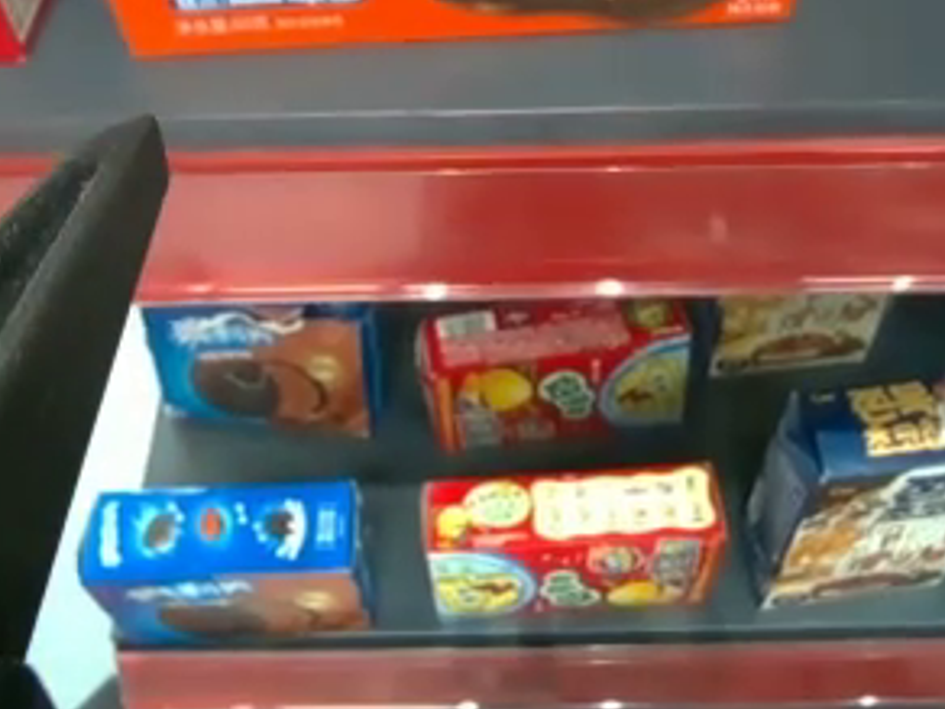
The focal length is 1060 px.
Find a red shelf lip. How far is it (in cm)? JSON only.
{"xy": [826, 212], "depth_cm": 23.4}
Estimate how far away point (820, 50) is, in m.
0.244
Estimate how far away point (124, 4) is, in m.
0.246
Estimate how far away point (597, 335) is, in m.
0.530
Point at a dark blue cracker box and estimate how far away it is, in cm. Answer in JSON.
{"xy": [221, 564], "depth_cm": 45.6}
